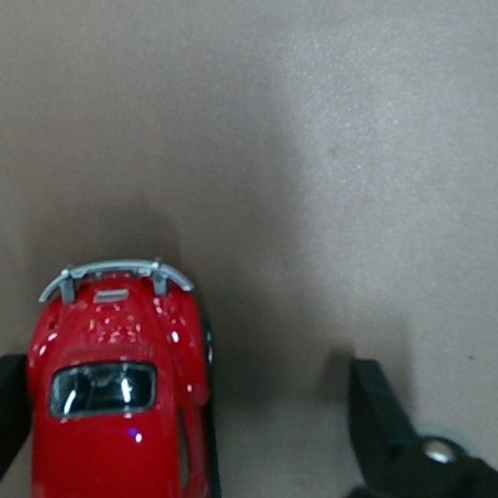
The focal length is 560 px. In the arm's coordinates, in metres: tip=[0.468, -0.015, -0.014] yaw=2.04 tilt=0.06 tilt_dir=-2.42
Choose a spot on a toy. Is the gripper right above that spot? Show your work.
Toy: at (118, 401)
Going straight down, the gripper lands at: (196, 374)
Offset right in the image ≈ -0.013 m
Offset up in the image ≈ 0.014 m (as if seen from straight overhead; perspective puts the point's pixel below the landing spot)
Image right, in the arm's axes = (cos(yaw), sin(yaw)) = (cos(2.04), sin(2.04)) = (-0.452, 0.892)
Image up, in the arm's axes = (-sin(yaw), cos(yaw)) = (-0.892, -0.452)
Move = offset right · image right + offset up · image up = -0.013 · (-0.452, 0.892) + 0.014 · (-0.892, -0.452) = (-0.007, -0.018) m
Target = tip + move = (0.468, -0.015) + (-0.007, -0.018) = (0.461, -0.033) m
Distance to move = √((-0.007)² + (-0.018)²) = 0.019 m
Lined up (within 0.02 m)? 0.019 < 0.02, so yes
